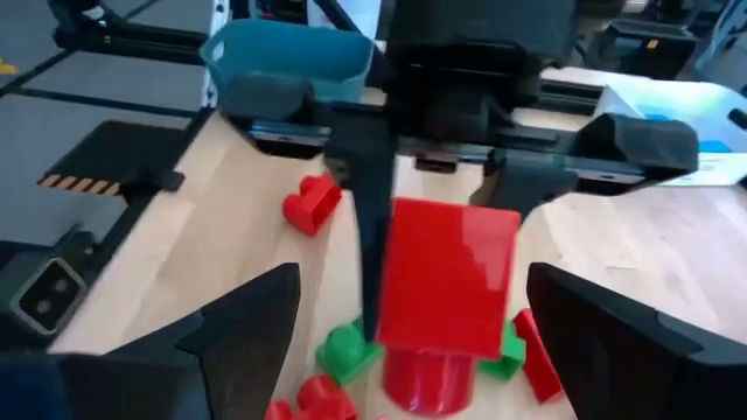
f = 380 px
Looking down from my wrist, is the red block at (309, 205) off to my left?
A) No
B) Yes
B
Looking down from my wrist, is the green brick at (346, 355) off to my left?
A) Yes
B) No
A
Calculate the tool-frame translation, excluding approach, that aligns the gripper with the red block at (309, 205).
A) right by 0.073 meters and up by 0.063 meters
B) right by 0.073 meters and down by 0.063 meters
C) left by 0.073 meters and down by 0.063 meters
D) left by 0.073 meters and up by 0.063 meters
C
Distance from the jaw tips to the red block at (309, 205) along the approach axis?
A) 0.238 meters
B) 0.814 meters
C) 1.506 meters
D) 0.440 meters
A
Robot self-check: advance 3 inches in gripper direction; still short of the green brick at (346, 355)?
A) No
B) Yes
B
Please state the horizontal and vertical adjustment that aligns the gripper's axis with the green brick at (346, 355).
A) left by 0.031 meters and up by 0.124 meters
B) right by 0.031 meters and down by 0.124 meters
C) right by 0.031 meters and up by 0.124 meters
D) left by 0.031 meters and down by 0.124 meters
D
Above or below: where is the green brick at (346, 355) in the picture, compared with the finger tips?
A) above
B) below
B
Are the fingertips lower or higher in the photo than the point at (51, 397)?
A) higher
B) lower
A
